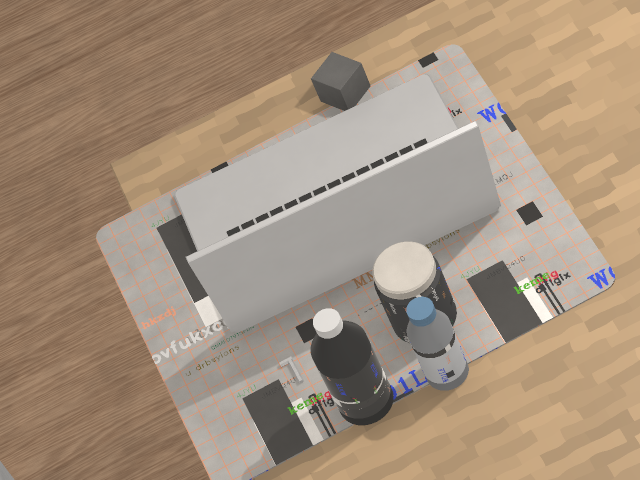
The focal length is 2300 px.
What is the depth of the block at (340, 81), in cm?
295.1
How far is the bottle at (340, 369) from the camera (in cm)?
250.2
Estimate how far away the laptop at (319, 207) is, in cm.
248.9
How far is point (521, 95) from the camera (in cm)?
276.3
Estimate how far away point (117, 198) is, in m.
4.114
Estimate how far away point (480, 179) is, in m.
2.581
